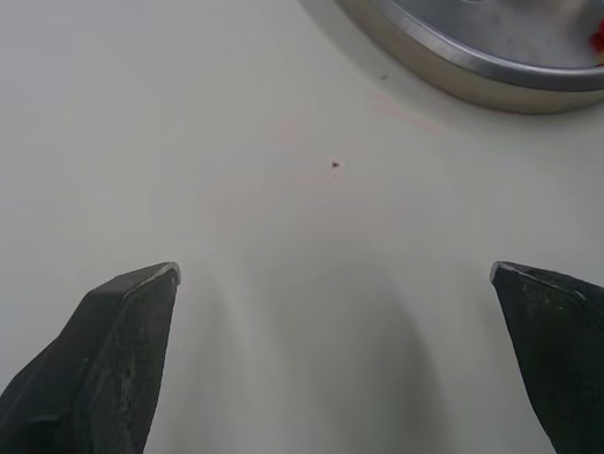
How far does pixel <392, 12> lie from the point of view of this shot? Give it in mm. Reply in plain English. Pixel <392, 12> is at a depth of 156 millimeters.
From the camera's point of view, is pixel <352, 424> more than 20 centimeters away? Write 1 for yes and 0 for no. 0
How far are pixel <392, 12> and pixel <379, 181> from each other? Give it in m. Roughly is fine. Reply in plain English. Pixel <392, 12> and pixel <379, 181> are 0.06 meters apart.
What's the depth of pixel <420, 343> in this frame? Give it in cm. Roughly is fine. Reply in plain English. The camera is separated from pixel <420, 343> by 12 centimeters.
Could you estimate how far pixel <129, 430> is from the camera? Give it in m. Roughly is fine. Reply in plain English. The z-distance from the camera to pixel <129, 430> is 0.07 meters.
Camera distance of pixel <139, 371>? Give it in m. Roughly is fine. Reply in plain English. The depth of pixel <139, 371> is 0.07 meters.
